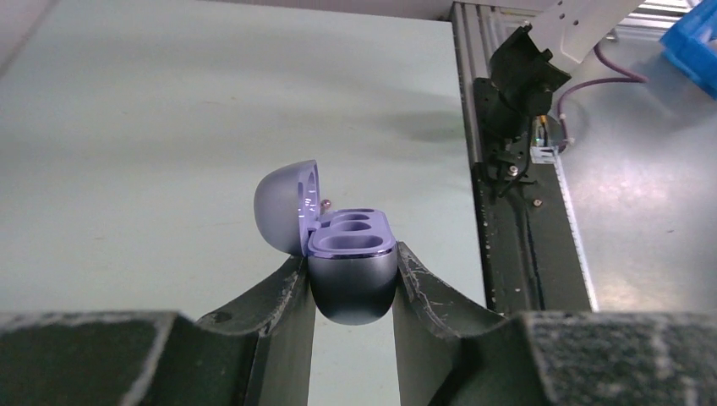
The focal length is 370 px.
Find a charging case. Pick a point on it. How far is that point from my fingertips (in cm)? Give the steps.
Where the fingertips would meet: pixel (357, 250), depth: about 14.9 cm
Charging case: pixel (344, 240), depth: about 11.1 cm
Ahead = object depth - fingertip depth = 11.1 - 14.9 = -3.8 cm
Right of the fingertips: about -0.3 cm
Down from the fingertips: about -0.8 cm
Total distance = sqrt(ahead^2 + right^2 + down^2) = sqrt((-3.8)^2 + (-0.3)^2 + (-0.8)^2) = 3.9 cm
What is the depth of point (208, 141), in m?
0.511
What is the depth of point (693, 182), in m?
0.533
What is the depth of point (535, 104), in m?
0.445
